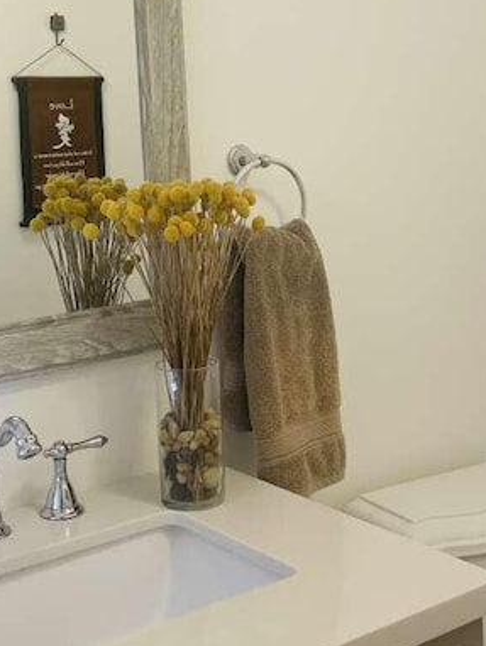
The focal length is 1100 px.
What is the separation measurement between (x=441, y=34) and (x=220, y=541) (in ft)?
3.65

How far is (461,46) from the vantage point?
2.17 meters

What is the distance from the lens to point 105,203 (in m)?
1.56

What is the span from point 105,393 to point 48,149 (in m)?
0.39

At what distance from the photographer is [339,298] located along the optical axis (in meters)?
2.02

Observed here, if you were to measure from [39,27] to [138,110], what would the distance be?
0.20 m

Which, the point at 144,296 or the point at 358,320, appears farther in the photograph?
the point at 358,320

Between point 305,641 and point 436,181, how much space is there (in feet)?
3.74

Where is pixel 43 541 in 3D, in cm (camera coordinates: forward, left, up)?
(154, 27, -29)

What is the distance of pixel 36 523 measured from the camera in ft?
5.28

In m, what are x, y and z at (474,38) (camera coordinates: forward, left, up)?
(2.19, -0.47, 0.58)

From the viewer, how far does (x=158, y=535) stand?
162cm

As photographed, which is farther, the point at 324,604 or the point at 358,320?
the point at 358,320

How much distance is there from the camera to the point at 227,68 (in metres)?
1.82

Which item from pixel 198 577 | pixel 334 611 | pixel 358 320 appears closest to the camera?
pixel 334 611

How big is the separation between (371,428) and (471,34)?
81 cm

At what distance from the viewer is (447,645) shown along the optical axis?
1391mm

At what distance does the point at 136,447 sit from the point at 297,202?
0.51m

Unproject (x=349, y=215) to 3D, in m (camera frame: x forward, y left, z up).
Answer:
(2.02, -0.20, 0.20)

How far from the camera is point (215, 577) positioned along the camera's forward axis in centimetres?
155

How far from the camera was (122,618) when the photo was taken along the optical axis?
1576mm

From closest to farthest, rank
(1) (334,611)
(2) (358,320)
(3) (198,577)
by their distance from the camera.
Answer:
(1) (334,611), (3) (198,577), (2) (358,320)

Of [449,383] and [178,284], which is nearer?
[178,284]
